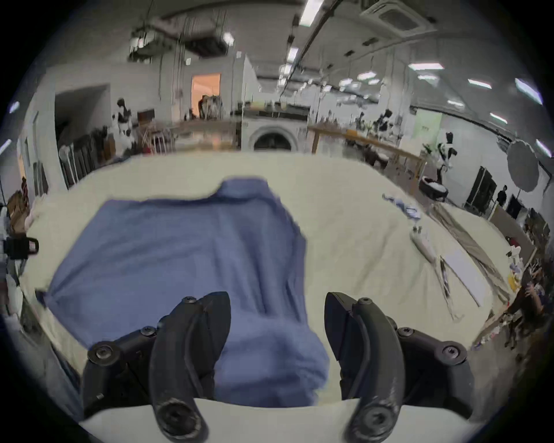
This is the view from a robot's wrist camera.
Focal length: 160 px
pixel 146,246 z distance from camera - 284 millimeters
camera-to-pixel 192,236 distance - 326 millimeters
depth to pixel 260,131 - 1313 millimeters
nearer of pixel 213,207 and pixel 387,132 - Pixel 213,207
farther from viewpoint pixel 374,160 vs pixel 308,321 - Pixel 374,160
